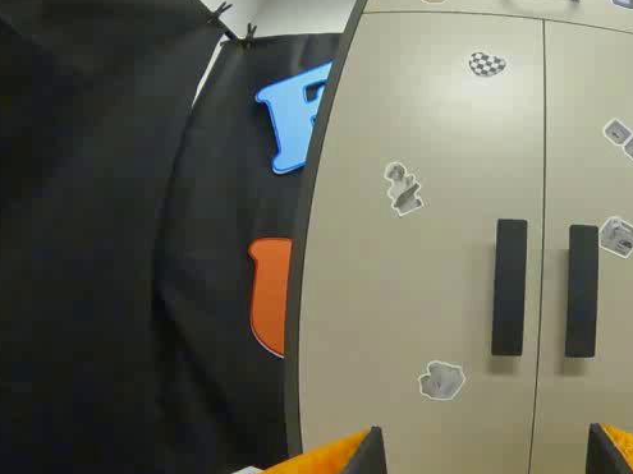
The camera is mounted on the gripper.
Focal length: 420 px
Please report the distance between the lens and the shoe cabinet at (515, 275).
31.6 centimetres.

Find the distance between point (455, 148) and the camera.
38.9 centimetres.

In this photo, does point (246, 360) lie less than 60 centimetres from the point the shot was taken from?
No.

If you stretched a string from the shoe cabinet at (515, 275) straight to point (455, 148), how long would it be?
16.2 centimetres.

Estimate the true distance between point (361, 68) and point (246, 360).
71.9 centimetres.

From where this photo was taken, how far away is point (402, 294)?
37.8 centimetres.

how much further is point (361, 68) than point (504, 139) from the cam
7.5 centimetres.

